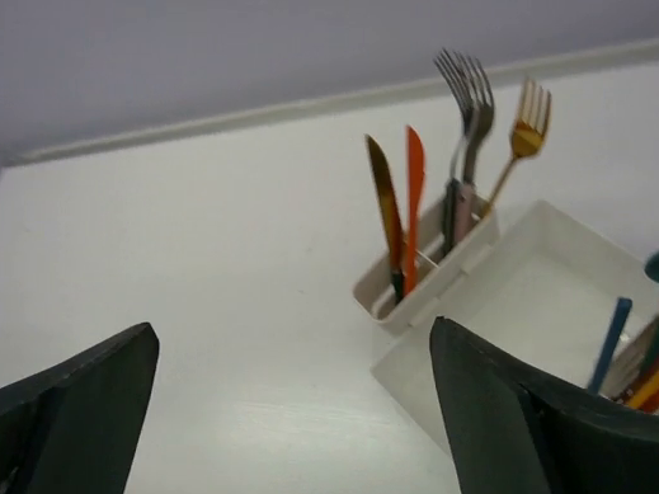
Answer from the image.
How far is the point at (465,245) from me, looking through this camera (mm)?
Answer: Around 380 millimetres.
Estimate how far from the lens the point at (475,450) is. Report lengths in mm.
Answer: Around 110 millimetres.
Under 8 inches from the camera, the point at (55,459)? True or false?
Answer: True.
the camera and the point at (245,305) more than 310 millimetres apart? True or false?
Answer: True.
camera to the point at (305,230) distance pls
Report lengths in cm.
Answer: Around 60.0 centimetres.
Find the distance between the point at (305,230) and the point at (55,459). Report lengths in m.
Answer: Around 0.517 metres.
